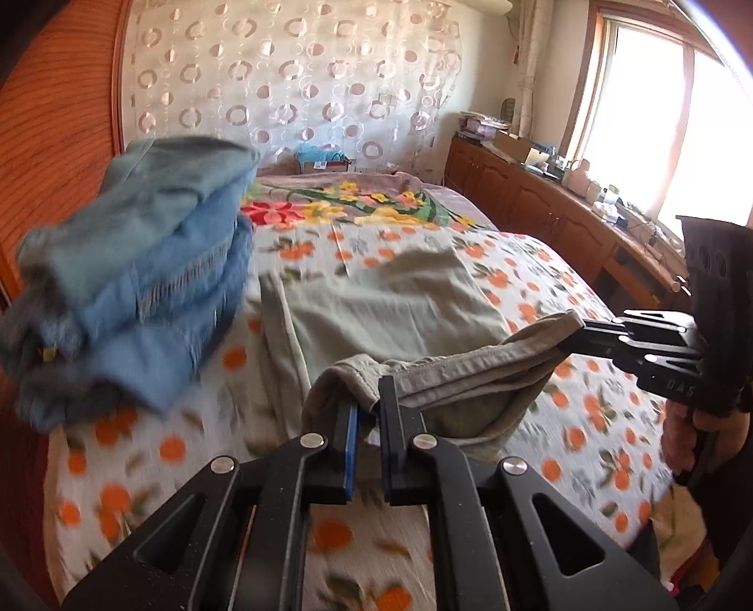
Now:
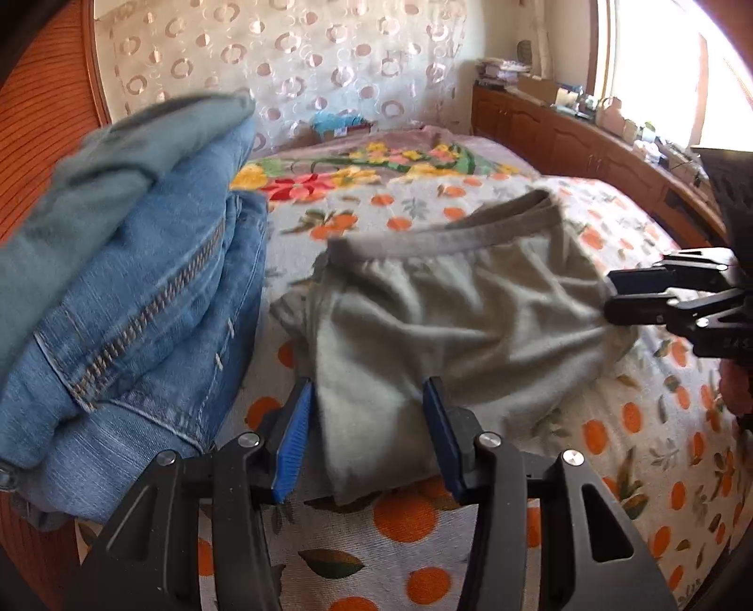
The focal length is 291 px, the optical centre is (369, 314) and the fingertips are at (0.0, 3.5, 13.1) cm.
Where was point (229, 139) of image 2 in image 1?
[241, 180]
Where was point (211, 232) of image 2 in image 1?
[225, 239]
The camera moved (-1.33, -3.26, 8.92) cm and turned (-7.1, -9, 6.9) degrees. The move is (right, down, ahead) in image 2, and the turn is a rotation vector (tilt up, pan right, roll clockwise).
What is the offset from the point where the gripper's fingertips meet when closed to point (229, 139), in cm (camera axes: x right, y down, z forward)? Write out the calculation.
Same point in image 1: (241, 180)
Lens distortion: large, but it mostly cancels out here
Corrected for the turn = (241, 180) rotated by (7.1, 9, -6.9) degrees = (269, 157)
Parallax in x = 269 - 229 = 40 px
Pixels from centre = 269 - 369 = -100 px
Depth = (focal length · move right - pixels from centre · move ahead) / parallax = (291 · (-1.33) - (-100) · 8.92) / 40 = (-387.03 - (-892)) / 40 = 504.97 / 40 = 12.6 cm
Right of the camera ≈ -7.8 cm
Down from the camera ≈ -9.8 cm
From the fingertips = (right, down, depth) - fingertips = (-7.8, -9.8, 12.6) - (0.0, 3.5, 13.1) = (-7.8, -13.3, -0.5) cm
If I closed now, would that point be between the fingertips? no
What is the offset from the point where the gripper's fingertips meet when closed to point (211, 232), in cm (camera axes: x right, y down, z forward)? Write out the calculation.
Same point in image 1: (225, 239)
Lens distortion: too large to triangulate
Estimated depth ≈ 11.3 cm
Right of the camera ≈ -7.1 cm
Down from the camera ≈ -3.7 cm
From the fingertips = (right, down, depth) - fingertips = (-7.1, -3.7, 11.3) - (0.0, 3.5, 13.1) = (-7.1, -7.2, -1.8) cm
If I closed now, would that point be between the fingertips? no
